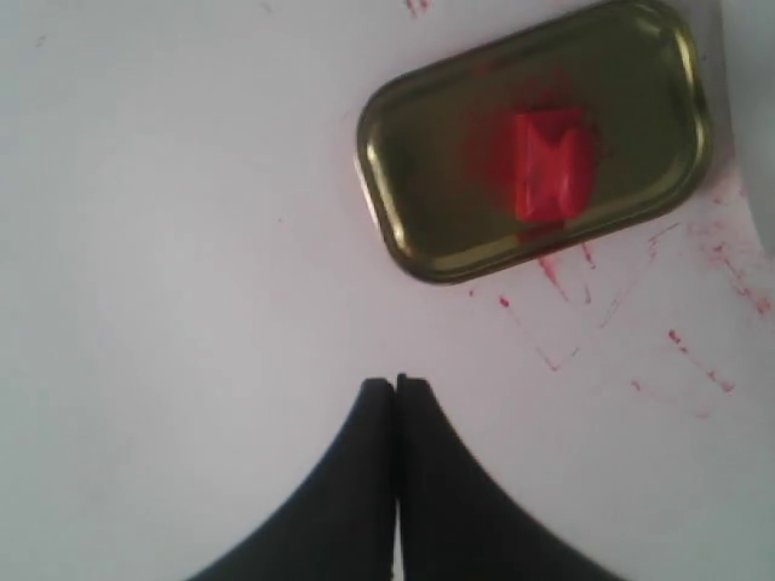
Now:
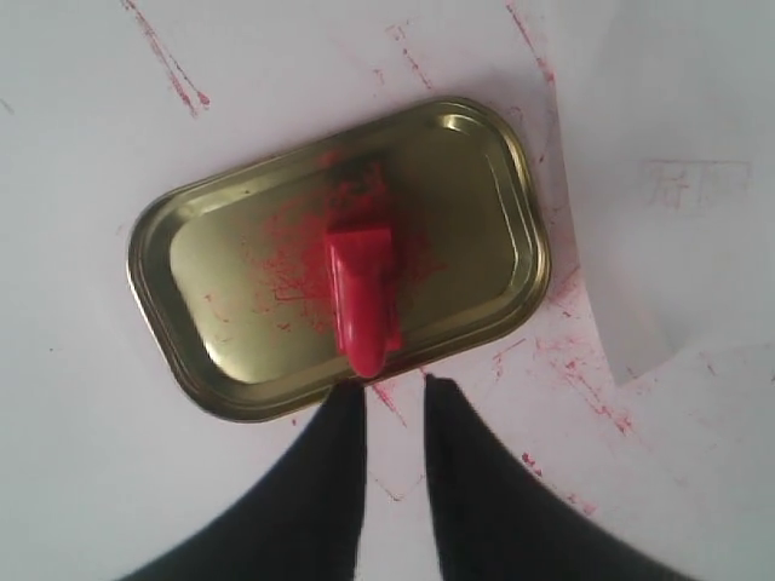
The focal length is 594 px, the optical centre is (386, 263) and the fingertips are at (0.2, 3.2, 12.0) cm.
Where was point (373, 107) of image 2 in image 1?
[570, 4]
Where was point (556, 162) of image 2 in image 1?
[719, 60]
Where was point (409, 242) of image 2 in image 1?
[585, 129]
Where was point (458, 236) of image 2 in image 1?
[628, 124]
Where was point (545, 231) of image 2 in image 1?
[707, 120]
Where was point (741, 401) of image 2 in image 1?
out of view
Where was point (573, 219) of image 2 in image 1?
[731, 112]
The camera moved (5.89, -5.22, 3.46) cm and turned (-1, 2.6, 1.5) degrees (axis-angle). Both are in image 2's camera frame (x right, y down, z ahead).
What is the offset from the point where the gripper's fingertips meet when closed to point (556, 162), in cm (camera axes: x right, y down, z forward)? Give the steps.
Match in image 1: (719, 60)
Lens distortion: small
Corrected for the turn = (719, 60) rotated by (1, -2.6, -1.5) degrees = (681, 45)
Parallax in x = 681 - 556 = 125 px
Pixels from centre = 681 - 386 = 295 px
Depth = (focal length * move right - pixels from centre * move ahead) / parallax = (594 * 5.89 - 295 * 3.46) / 125 = (3498.66 - 1020.7) / 125 = 2477.96 / 125 = 19.8 cm
Right of the camera = (x - centre x) * depth / focal length = (556 - 386) * 19.8 / 594 = 5.7 cm
Down from the camera = (y - centre y) * depth / focal length = (162 - 263) * 19.8 / 594 = -3.4 cm
Offset = (right, down, depth) - fingertips = (5.7, -3.4, 19.8) - (0.2, 3.2, 12.0) = (5.5, -6.6, 7.8) cm
Between the fingers? no
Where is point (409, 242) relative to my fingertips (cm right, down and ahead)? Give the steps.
Match in image 1: (585, 129)
Lens distortion: small
Corrected for the turn = (585, 129) rotated by (1, -2.6, -1.5) degrees = (553, 115)
Parallax in x = 553 - 409 = 144 px
Pixels from centre = 553 - 386 = 167 px
Depth = (focal length * move right - pixels from centre * move ahead) / parallax = (594 * 5.89 - 167 * 3.46) / 144 = (3498.66 - 577.82) / 144 = 2920.84 / 144 = 20.3 cm
Right of the camera = (x - centre x) * depth / focal length = (409 - 386) * 20.3 / 594 = 0.8 cm
Down from the camera = (y - centre y) * depth / focal length = (242 - 263) * 20.3 / 594 = -0.7 cm
Offset = (right, down, depth) - fingertips = (0.8, -0.7, 20.3) - (0.2, 3.2, 12.0) = (0.6, -3.9, 8.3) cm
Between the fingers? no
